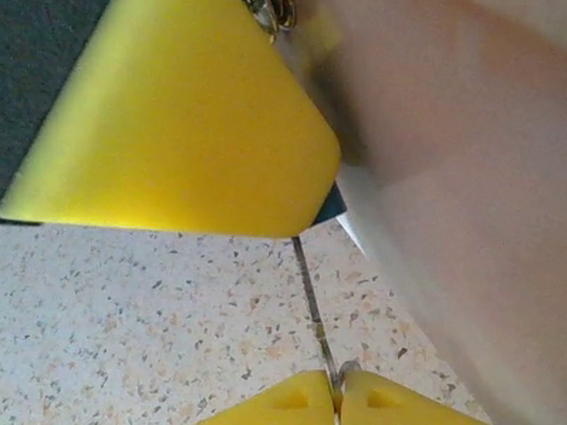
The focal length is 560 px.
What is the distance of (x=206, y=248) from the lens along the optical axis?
22.2 centimetres

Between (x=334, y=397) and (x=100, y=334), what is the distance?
16.6cm

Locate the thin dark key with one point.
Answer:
[313, 310]

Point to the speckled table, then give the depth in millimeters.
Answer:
(30, 331), 245 millimeters

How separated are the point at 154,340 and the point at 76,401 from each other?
0.121ft

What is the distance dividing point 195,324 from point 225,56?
157 mm

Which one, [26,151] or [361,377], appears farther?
[361,377]

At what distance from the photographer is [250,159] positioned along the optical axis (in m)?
0.071

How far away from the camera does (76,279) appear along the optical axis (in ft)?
0.816

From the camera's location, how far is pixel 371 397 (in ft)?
0.268

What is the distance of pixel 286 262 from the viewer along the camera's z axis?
20.2cm

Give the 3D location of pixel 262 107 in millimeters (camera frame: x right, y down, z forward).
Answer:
(-3, -13, 69)

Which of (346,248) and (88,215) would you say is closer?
(88,215)

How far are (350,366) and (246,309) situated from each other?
0.046 meters

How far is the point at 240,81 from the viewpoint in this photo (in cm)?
6.6

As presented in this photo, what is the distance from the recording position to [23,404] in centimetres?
22.6

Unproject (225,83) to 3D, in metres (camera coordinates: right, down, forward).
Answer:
(-0.007, -0.015, 0.064)

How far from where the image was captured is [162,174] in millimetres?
63

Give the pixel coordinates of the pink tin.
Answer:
(556, 218)

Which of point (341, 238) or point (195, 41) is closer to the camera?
point (195, 41)
